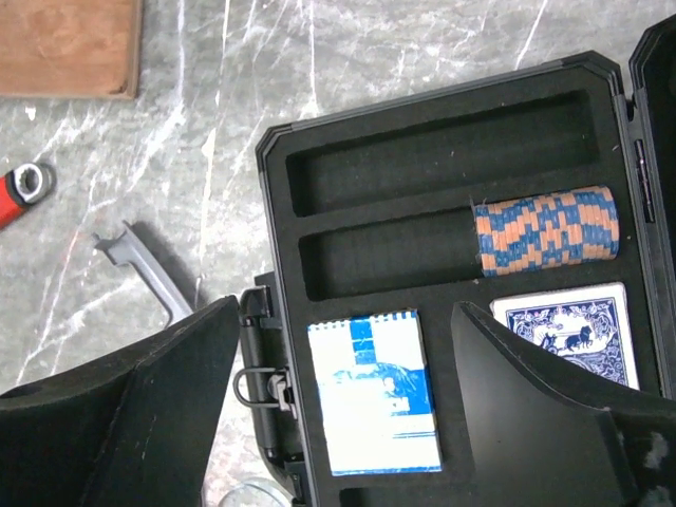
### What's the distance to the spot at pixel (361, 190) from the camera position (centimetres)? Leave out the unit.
29.2

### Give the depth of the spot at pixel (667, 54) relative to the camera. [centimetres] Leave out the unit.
21.2

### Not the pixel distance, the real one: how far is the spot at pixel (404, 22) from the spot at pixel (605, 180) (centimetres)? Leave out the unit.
17.2

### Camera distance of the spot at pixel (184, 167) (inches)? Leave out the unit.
14.3

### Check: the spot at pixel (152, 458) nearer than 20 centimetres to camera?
yes

